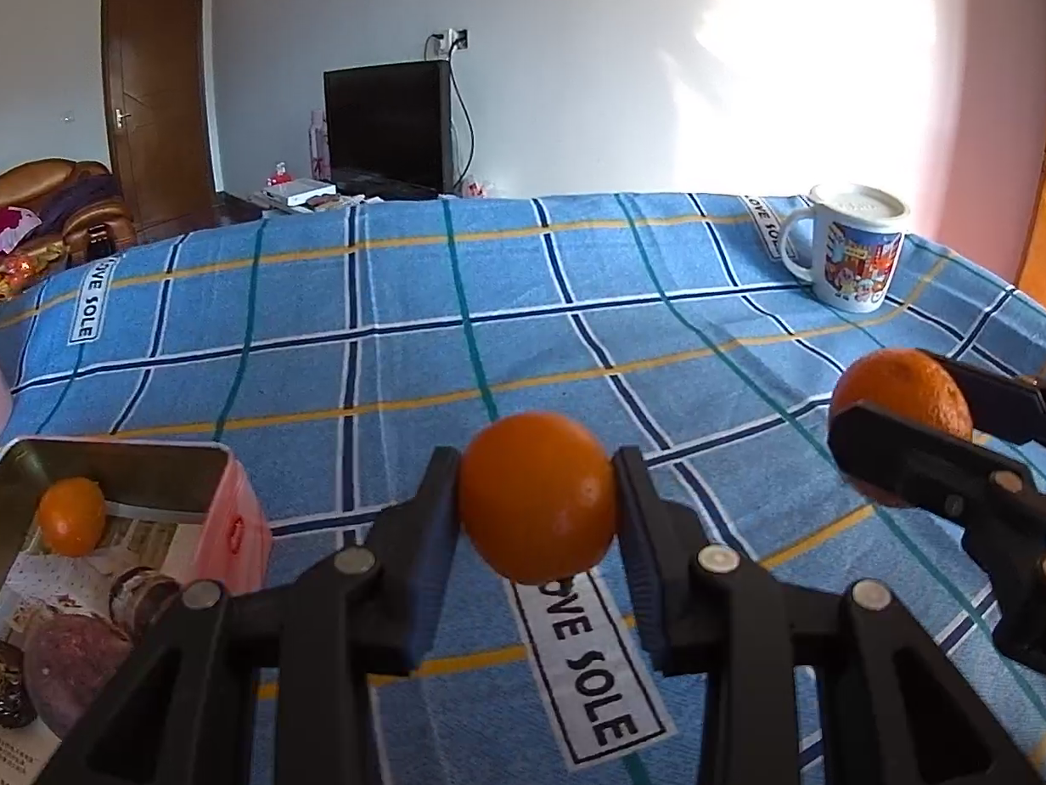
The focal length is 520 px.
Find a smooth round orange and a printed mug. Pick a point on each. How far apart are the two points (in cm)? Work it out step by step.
Smooth round orange: at (534, 487), depth ≈ 10.2 cm
Printed mug: at (859, 223), depth ≈ 35.6 cm
Offset across the image ≈ 28.8 cm
Depth offset = 35.6 − 10.2 = 25.4 cm
Distance = √(offset across the image² + depth offset²) = √(28.8² + 25.4²) = 38.4 cm
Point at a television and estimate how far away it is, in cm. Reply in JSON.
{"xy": [388, 115], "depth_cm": 165.2}
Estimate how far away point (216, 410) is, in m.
0.262
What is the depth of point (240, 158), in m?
3.243
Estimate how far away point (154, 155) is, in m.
3.118
